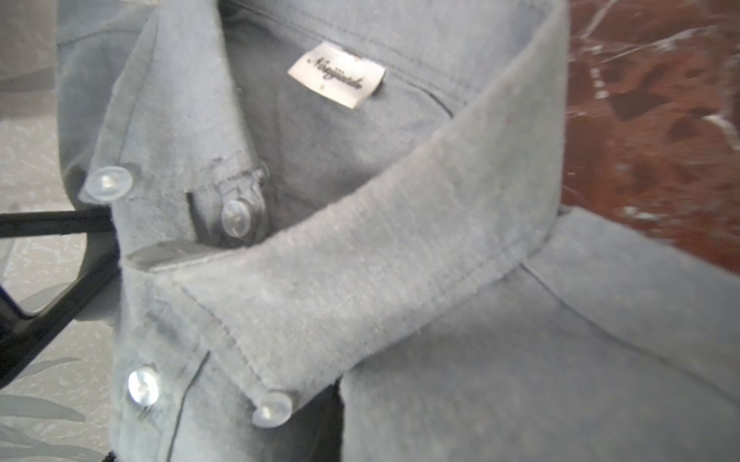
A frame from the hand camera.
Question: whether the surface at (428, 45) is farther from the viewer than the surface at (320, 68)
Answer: No.

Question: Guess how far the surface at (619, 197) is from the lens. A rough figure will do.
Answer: About 18 centimeters.

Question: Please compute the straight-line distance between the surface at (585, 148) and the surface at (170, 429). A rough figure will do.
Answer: About 29 centimeters.

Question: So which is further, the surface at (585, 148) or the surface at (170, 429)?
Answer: The surface at (585, 148).

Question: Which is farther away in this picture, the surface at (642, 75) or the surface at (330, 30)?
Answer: The surface at (642, 75).

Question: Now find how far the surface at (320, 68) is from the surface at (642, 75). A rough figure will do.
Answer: About 24 centimeters.

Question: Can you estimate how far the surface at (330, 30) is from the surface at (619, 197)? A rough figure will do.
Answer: About 22 centimeters.

